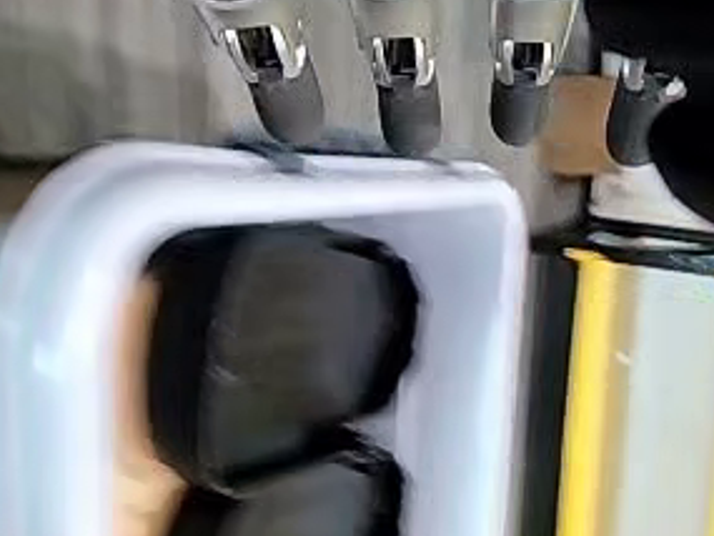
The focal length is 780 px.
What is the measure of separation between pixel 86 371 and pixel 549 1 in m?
0.179

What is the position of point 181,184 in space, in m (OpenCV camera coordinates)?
(-0.057, -0.027, 0.272)

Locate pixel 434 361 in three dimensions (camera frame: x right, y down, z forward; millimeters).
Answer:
(56, 68, 556)

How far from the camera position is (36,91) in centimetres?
79.8

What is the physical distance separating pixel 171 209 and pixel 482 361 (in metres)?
0.321

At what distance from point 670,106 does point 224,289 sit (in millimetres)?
283

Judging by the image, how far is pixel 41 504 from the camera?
0.252 metres

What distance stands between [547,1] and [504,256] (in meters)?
0.389

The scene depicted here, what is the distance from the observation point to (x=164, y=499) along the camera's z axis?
374mm

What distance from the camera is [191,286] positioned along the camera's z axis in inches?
13.26

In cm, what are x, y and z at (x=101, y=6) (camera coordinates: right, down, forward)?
(-25.1, -26.0, 84.1)

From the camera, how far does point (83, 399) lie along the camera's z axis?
0.830 feet

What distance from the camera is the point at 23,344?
0.246 m

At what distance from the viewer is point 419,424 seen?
1.858 feet

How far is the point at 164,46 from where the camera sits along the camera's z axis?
0.910 m

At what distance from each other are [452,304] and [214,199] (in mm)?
290

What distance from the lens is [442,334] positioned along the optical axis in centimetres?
55.0
